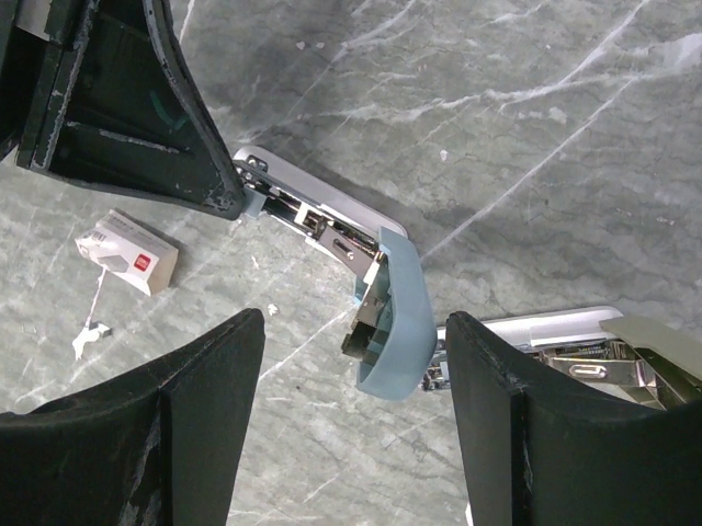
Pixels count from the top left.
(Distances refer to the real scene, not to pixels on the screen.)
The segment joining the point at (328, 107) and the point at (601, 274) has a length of 158 millimeters.
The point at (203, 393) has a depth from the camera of 98 millimeters.
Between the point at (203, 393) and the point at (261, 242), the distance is 183 millimeters.
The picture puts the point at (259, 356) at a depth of 147 millimeters.
